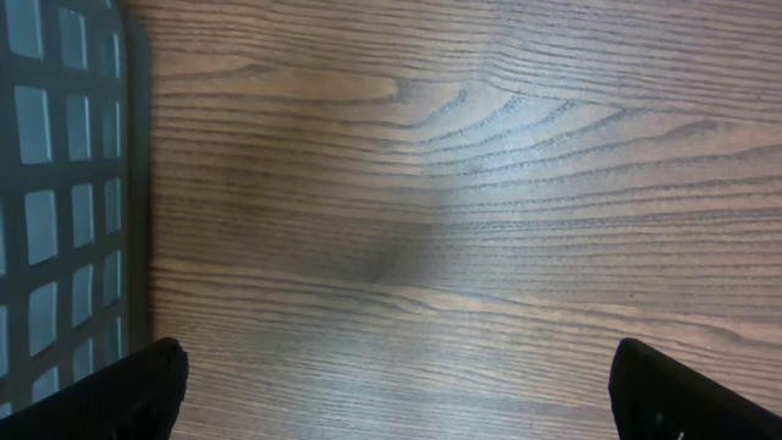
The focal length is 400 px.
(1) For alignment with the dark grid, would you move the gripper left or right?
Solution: The dark grid? left.
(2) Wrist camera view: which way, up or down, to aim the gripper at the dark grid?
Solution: Up from the camera's view.
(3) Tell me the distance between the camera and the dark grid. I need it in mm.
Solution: Approximately 138 mm.
